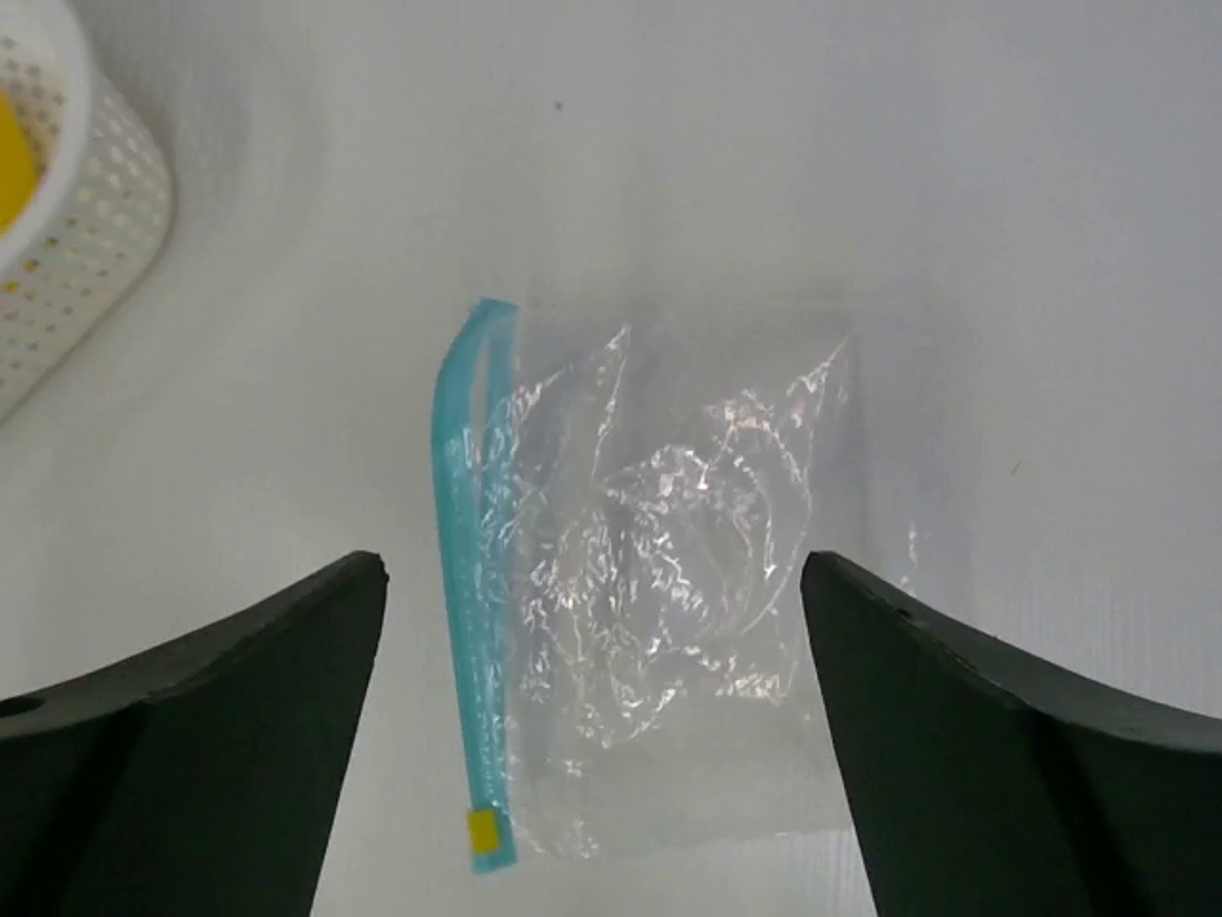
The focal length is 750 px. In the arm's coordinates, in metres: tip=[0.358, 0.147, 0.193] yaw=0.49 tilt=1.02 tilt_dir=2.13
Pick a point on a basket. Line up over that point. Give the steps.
Basket: at (90, 228)
Where the gripper would land: (639, 571)
Gap right in the image ≈ -0.217 m
Gap up in the image ≈ 0.134 m
Image right, in the arm's axes = (cos(yaw), sin(yaw)) = (cos(0.49), sin(0.49)) = (0.882, 0.471)
Image up, in the arm's axes = (-sin(yaw), cos(yaw)) = (-0.471, 0.882)
Move = gap right × image right + gap up × image up = -0.217 × (0.882, 0.471) + 0.134 × (-0.471, 0.882) = (-0.255, 0.016) m
New position = tip + move = (0.358, 0.147) + (-0.255, 0.016) = (0.103, 0.163) m
Length of the move = √((-0.255)² + 0.016²) = 0.256 m
Already lined up (within 0.02 m)? 0.256 ≥ 0.02, so no
